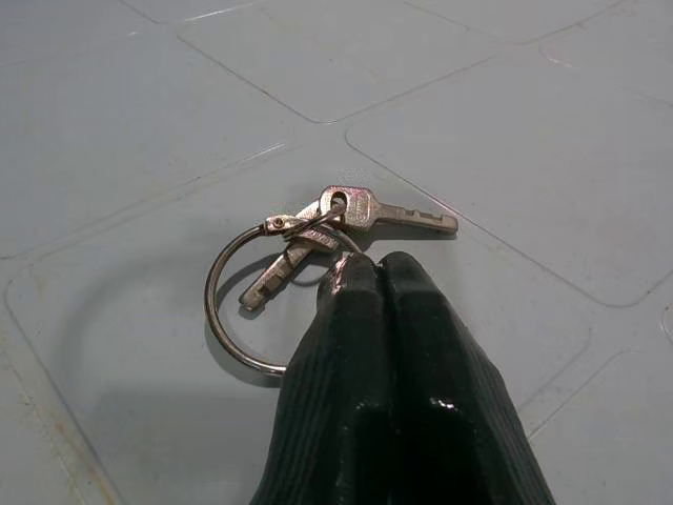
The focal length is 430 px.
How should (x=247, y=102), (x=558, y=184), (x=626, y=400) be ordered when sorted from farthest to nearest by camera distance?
(x=247, y=102) > (x=558, y=184) > (x=626, y=400)

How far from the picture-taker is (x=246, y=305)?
0.317ft

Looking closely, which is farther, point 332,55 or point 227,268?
point 332,55

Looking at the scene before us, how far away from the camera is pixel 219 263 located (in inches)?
3.81

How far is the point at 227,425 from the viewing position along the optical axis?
81mm

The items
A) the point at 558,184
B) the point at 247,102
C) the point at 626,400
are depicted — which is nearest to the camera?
the point at 626,400

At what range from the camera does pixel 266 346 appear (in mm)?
91

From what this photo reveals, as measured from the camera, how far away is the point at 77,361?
0.09 m

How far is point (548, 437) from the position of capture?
0.08 m

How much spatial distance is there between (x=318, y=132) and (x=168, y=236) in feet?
0.20

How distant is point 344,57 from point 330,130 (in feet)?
0.18

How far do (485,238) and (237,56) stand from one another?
0.13 meters

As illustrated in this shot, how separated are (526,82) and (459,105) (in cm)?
3.5

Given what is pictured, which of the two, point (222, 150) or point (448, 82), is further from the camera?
point (448, 82)

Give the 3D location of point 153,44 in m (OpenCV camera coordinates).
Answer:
(-0.080, -0.088, 0.187)

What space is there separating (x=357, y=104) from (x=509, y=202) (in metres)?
0.07

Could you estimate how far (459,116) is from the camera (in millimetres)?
152

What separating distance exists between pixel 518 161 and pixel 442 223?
0.04 metres

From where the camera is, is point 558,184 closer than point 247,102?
Yes

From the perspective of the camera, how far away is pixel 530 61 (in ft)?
0.59

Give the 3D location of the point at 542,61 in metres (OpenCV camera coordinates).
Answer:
(0.088, -0.079, 0.181)

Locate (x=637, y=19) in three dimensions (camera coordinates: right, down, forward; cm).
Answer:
(14.9, -11.1, 21.0)

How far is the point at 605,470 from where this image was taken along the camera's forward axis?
0.08 m
